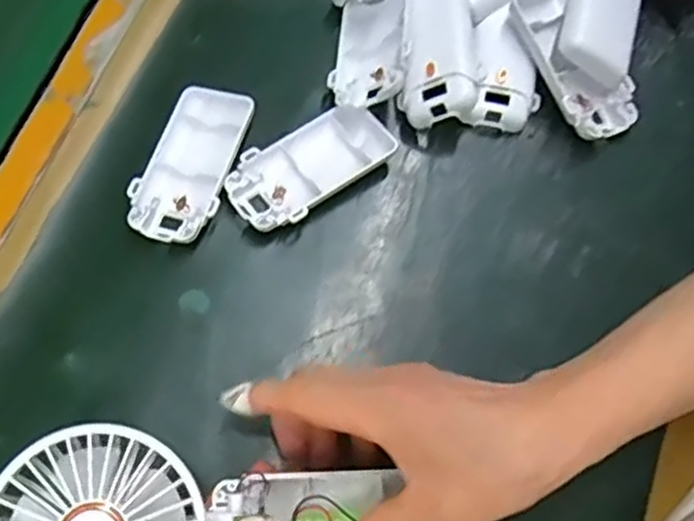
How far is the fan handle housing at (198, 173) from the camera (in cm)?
39.0
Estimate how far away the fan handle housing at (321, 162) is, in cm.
39.4
